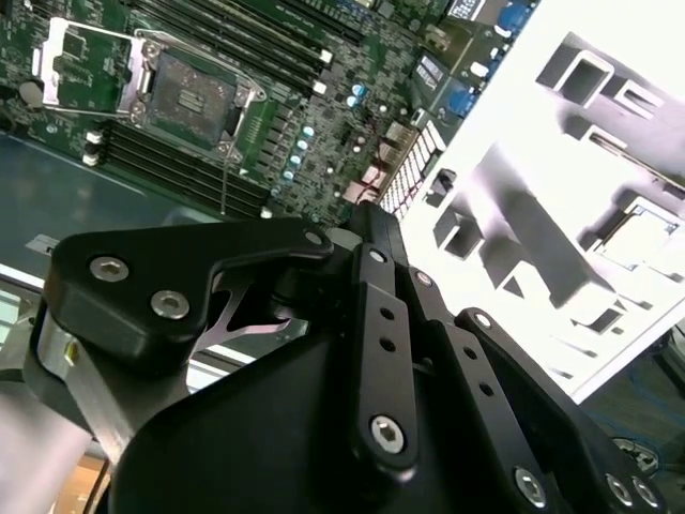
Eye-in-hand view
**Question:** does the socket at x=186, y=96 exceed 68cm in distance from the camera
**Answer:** No

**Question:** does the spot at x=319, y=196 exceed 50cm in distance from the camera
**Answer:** No

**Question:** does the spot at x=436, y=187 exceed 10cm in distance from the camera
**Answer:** Yes

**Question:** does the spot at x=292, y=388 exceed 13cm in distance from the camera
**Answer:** No

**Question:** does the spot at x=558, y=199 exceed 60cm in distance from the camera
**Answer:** No

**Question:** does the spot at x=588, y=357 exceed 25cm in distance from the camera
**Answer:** Yes

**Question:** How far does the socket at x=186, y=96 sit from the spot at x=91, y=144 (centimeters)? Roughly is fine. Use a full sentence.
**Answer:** A straight line from the spot at x=91, y=144 to the socket at x=186, y=96 would be 9cm long.

